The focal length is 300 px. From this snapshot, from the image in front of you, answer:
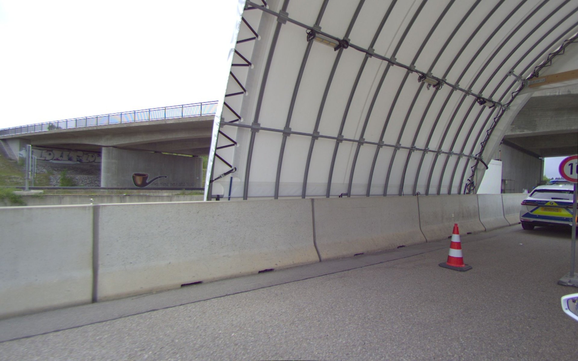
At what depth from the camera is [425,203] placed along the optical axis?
792 cm

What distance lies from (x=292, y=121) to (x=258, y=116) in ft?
2.48

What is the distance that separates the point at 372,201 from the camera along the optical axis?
6.71m

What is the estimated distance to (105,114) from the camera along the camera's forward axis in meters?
35.2

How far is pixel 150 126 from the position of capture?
31665 millimetres

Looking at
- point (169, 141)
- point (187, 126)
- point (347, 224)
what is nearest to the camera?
point (347, 224)

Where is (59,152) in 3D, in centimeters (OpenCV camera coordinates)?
(-4079, -506, 5218)

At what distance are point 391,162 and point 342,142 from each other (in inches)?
76.4

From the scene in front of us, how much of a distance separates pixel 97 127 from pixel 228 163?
38.0 meters

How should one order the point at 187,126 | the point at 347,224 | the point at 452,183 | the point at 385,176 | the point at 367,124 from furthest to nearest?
the point at 187,126 > the point at 452,183 > the point at 385,176 > the point at 367,124 > the point at 347,224

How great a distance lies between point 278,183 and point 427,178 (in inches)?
221

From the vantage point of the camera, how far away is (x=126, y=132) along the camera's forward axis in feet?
118

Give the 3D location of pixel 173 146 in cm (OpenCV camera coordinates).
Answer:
(-1559, -467, 3939)

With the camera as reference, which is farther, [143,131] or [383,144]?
[143,131]

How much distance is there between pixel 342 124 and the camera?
653 centimetres

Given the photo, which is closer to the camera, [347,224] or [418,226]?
[347,224]

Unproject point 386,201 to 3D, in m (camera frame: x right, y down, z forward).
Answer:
(2.25, 0.42, 7.01)

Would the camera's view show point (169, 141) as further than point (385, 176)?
Yes

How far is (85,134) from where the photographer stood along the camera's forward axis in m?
40.6

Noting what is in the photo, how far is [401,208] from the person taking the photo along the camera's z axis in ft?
23.9

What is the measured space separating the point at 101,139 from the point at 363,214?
4217 cm

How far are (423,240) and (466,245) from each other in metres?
0.96

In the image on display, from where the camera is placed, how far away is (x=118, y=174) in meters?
38.2
